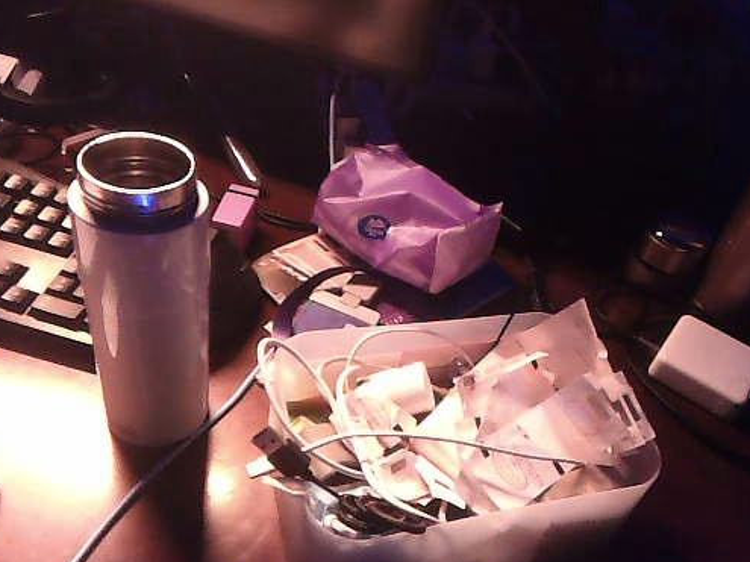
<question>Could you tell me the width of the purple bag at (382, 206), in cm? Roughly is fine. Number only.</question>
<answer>9</answer>
